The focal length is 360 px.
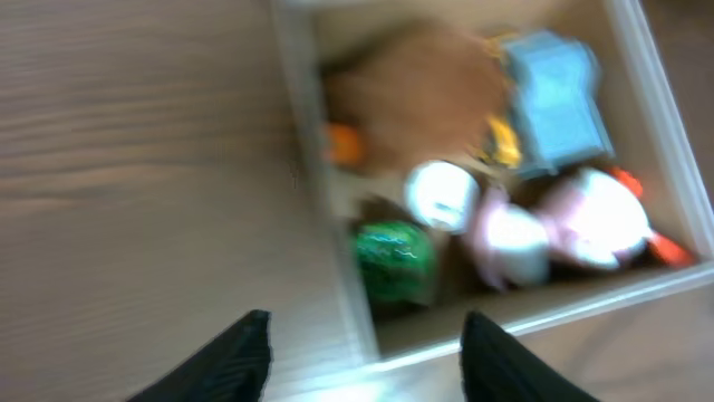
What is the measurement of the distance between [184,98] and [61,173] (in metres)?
0.098

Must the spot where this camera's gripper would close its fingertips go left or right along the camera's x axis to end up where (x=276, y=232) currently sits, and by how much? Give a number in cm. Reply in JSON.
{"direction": "left", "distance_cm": 5.9}

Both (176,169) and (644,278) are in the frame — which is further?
(176,169)

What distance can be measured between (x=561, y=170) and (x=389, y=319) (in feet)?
0.486

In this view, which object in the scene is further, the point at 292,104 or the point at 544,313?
the point at 292,104

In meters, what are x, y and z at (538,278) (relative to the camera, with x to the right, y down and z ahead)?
(0.110, 0.047, 0.223)

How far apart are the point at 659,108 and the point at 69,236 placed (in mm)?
367

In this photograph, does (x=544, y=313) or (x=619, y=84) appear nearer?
(x=544, y=313)

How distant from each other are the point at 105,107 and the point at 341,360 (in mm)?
246

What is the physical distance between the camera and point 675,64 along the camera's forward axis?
314 millimetres

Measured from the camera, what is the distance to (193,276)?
0.249 meters

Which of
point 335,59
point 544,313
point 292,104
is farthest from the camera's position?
point 292,104

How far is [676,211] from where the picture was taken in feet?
0.624

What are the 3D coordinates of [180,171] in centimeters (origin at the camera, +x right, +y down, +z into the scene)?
(-12.8, -2.2, 25.7)

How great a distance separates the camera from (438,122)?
20.9 cm

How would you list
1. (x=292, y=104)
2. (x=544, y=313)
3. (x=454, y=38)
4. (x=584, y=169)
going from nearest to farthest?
(x=544, y=313), (x=454, y=38), (x=584, y=169), (x=292, y=104)

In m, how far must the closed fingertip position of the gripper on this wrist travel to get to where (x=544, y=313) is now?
0.119

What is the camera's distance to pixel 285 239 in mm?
259

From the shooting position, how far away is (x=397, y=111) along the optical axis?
19.4 centimetres

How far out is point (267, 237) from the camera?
25.8 cm

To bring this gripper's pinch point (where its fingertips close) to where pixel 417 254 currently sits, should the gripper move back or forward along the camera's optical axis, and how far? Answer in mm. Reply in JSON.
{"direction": "forward", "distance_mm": 136}

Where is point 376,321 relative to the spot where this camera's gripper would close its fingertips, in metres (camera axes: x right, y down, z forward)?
(0.012, 0.047, 0.152)

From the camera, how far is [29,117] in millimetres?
252

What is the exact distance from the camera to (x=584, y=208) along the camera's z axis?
20.5 centimetres

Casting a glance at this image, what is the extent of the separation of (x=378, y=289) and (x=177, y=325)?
13.8cm

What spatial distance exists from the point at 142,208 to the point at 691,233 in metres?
0.330

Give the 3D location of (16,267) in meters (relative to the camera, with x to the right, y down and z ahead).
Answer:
(-0.228, 0.043, 0.238)
